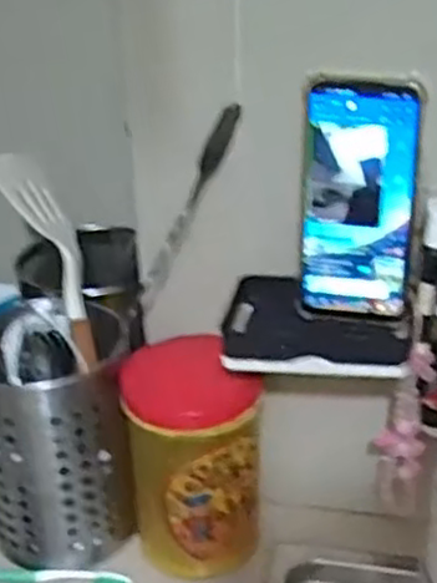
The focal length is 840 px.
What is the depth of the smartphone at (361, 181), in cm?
55.1
